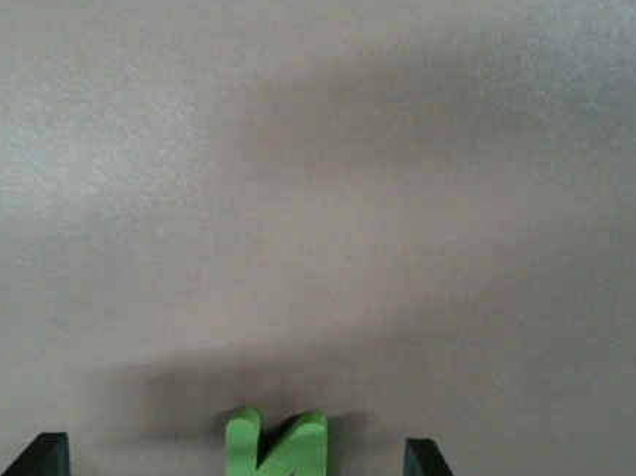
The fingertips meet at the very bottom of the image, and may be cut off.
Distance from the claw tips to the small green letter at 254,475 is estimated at 1 cm.
